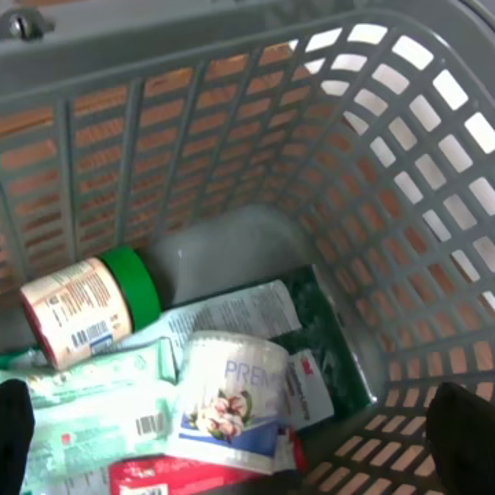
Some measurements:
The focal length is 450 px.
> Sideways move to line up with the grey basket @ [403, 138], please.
right: 131mm
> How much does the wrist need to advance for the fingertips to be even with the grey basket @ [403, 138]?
257mm
